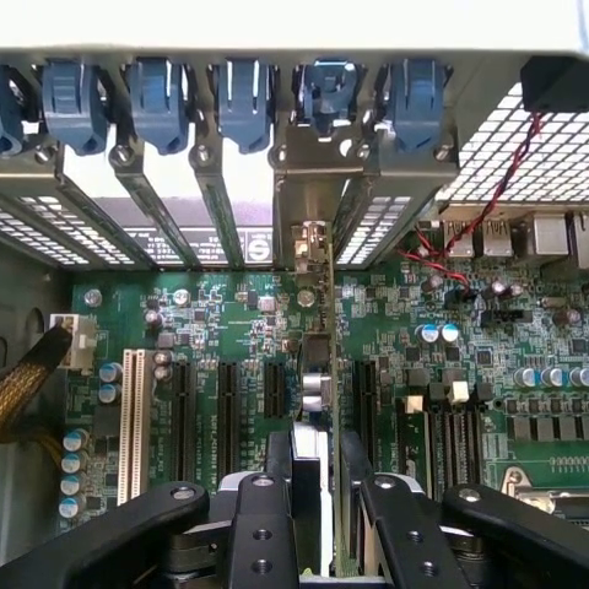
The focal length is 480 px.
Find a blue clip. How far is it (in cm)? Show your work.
Pixel: (161, 100)
Edge pixels: (131, 108), (185, 104)
Size in the image = √((185 − 131)² + (108 − 104)²) = 54 px
True size ≈ 1.2 cm
Distance from the camera = focal length × true size ÷ size in the image = 480 × 1.2 ÷ 54 = 10.7 cm
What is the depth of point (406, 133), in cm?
11.5
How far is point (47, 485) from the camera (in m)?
0.211
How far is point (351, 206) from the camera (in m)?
0.149
